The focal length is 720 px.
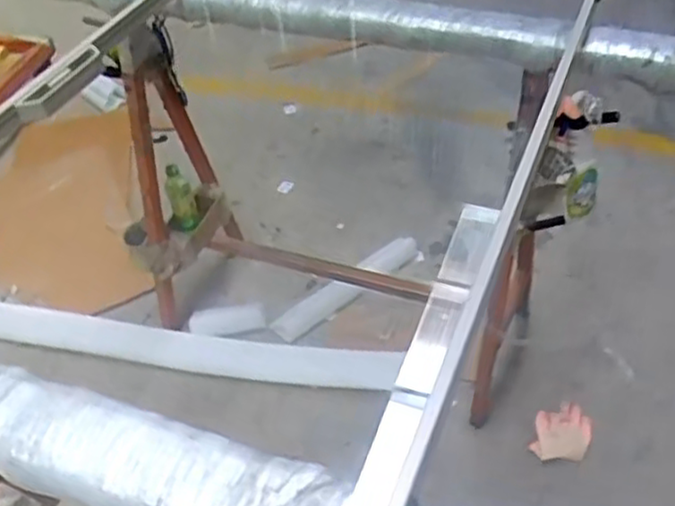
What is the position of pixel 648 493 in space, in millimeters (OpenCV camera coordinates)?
(655, 506, 1492)

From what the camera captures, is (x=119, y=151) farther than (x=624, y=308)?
Yes

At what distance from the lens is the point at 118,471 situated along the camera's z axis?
1.958ft

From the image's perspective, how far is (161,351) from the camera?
1.739m

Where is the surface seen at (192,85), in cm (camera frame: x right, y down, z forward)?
(-50.2, -57.9, 248.0)

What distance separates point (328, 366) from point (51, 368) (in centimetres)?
72.1

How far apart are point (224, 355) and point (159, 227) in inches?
13.21

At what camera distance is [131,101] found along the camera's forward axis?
1.487m

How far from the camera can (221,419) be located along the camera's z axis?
166.6cm

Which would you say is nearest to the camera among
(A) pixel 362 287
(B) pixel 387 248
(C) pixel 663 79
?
(C) pixel 663 79

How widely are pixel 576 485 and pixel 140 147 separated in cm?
116.4

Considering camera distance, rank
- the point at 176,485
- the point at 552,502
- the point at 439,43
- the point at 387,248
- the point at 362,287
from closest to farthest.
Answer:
the point at 176,485 < the point at 439,43 < the point at 552,502 < the point at 362,287 < the point at 387,248

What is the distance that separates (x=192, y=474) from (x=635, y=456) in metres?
1.244

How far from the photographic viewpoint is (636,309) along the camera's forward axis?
69.02 inches

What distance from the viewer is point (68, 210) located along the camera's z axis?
2.185 metres

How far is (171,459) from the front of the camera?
1.975 ft

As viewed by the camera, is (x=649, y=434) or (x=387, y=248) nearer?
(x=649, y=434)

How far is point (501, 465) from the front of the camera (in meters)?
1.493

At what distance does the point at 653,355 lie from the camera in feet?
5.463

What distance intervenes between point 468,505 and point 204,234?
92.6cm

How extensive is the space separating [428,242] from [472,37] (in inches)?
35.00

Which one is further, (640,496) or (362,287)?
(362,287)

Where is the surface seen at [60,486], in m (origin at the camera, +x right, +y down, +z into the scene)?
(-0.238, 0.201, 0.619)
